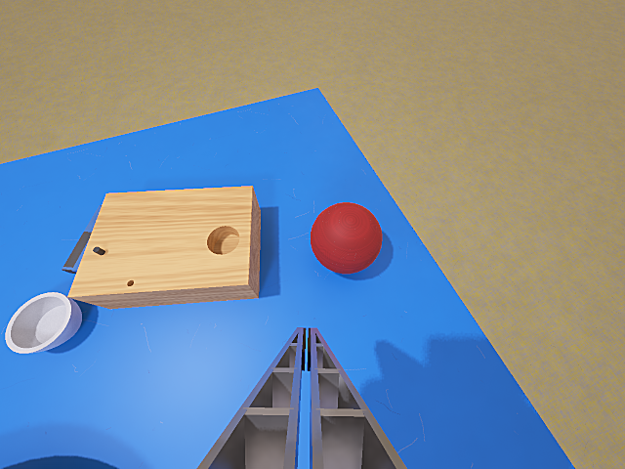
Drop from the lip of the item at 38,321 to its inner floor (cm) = 1.7
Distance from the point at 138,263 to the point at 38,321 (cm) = 12.4
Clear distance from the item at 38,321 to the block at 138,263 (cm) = 1.8
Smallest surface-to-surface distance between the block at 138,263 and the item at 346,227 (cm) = 5.7
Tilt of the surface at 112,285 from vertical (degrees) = 90
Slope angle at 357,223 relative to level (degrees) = 11
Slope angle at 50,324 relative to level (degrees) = 0
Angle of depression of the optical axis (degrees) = 62
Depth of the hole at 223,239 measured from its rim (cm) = 1.8
